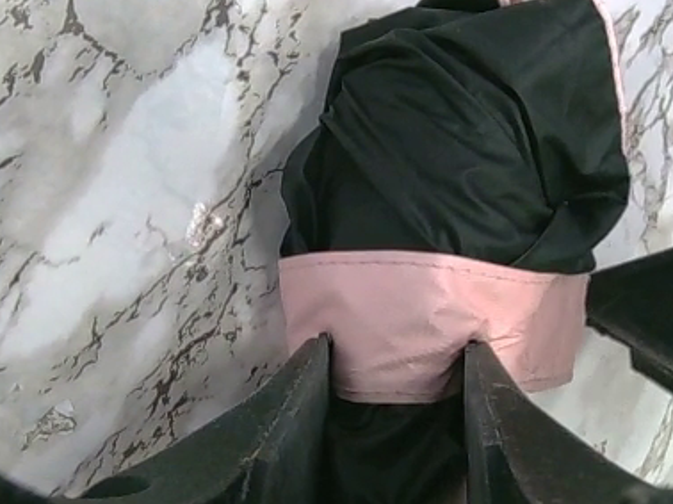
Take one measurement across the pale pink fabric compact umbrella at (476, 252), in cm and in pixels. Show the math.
Actual size ≈ 7.0 cm
Edge pixels: (287, 206), (586, 280)
Apparent size = √((586 - 287)² + (280 - 206)²) = 308 px
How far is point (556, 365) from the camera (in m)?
0.168
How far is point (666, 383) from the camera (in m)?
0.198
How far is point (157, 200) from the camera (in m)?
0.147
